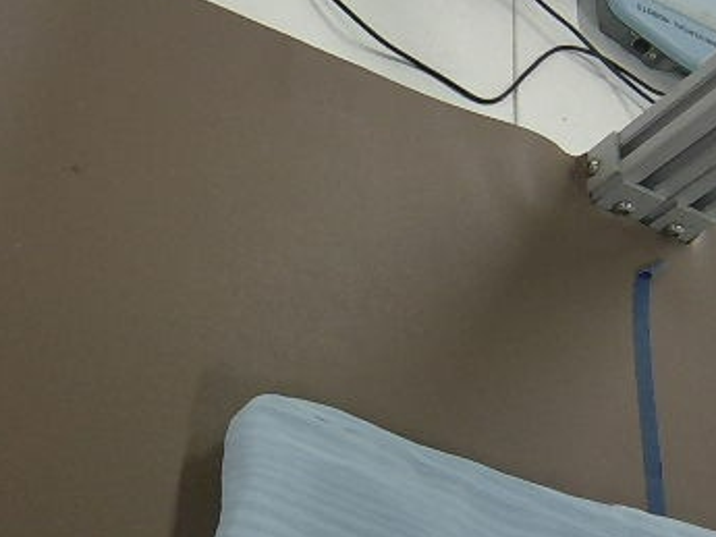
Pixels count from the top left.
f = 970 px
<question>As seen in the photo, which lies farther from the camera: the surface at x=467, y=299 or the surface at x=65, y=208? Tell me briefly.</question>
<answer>The surface at x=467, y=299, I'd say.</answer>
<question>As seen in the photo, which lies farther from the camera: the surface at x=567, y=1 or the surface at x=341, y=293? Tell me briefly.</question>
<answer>The surface at x=567, y=1, I'd say.</answer>
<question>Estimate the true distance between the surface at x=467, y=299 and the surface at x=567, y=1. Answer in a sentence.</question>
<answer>I get 42.9 cm.</answer>
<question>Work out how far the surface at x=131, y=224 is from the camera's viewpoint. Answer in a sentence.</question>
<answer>It's roughly 36.5 cm from the lens.</answer>
